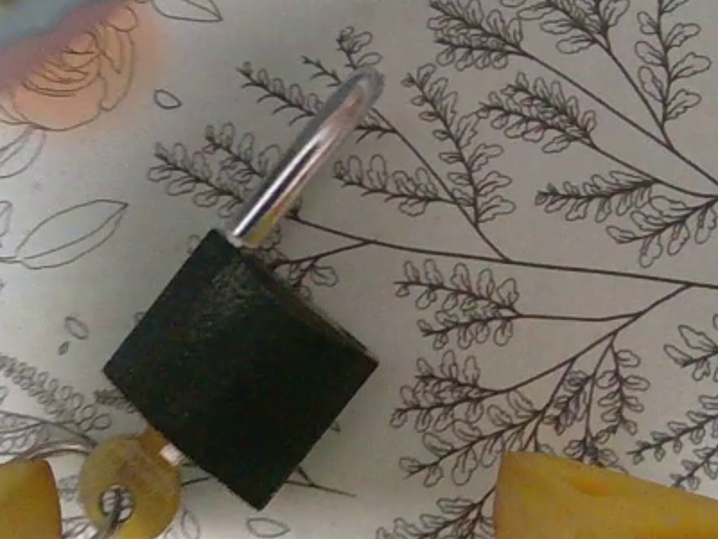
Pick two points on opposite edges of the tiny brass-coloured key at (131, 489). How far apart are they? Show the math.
Real span: about 1.6 cm
Edge pixels: (84, 505), (177, 474)
Span in the image = sqrt((177 - 84)^2 + (505 - 474)^2) = 98 px
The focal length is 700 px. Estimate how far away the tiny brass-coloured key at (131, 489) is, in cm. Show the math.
Depth = focal length * real span / span in the image = 700 * 1.6 / 98 = 11.4 cm
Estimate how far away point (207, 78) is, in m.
0.114
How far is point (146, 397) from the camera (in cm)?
10.4
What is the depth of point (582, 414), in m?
0.106
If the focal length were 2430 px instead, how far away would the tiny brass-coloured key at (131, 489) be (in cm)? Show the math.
Depth = focal length * real span / span in the image = 2430 * 1.6 / 98 = 39.7 cm
